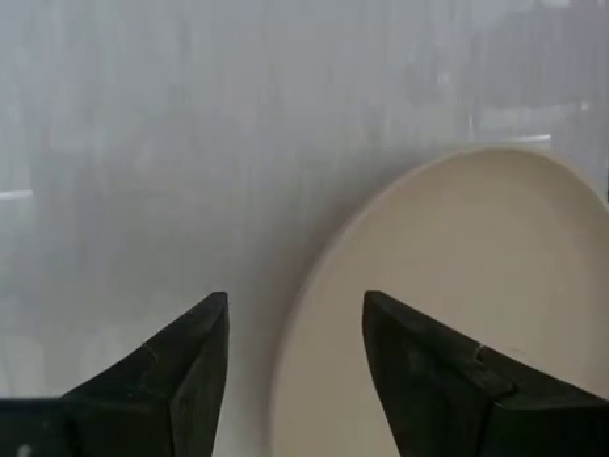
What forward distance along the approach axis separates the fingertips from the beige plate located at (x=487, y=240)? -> 11.3 cm
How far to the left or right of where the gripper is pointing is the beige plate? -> right: 11.1 cm
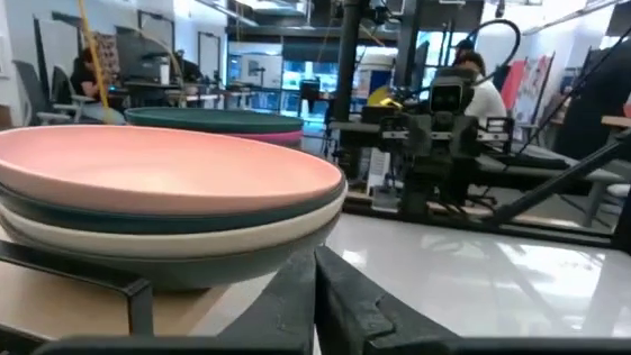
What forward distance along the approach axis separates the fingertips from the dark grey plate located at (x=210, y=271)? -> 3.1 cm
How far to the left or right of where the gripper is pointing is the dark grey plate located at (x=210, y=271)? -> left: 3.8 cm
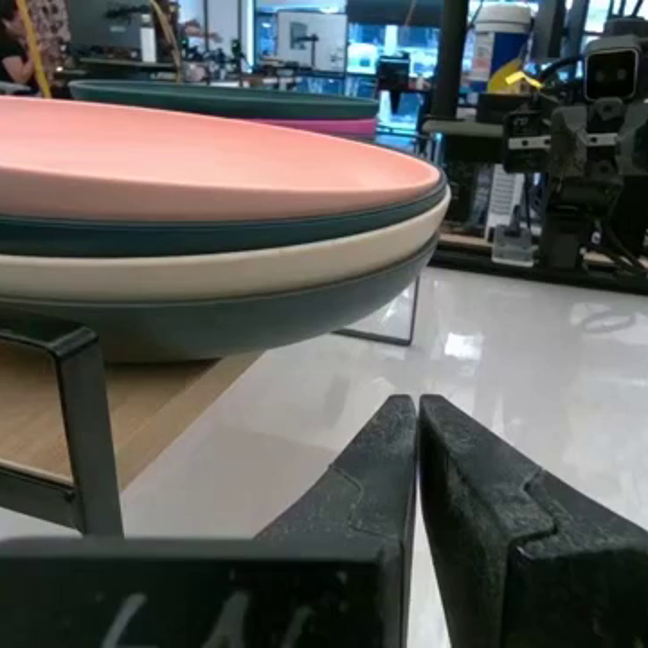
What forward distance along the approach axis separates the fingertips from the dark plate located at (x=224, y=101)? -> 22.8 cm
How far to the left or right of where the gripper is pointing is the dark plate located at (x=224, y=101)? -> left: 8.3 cm
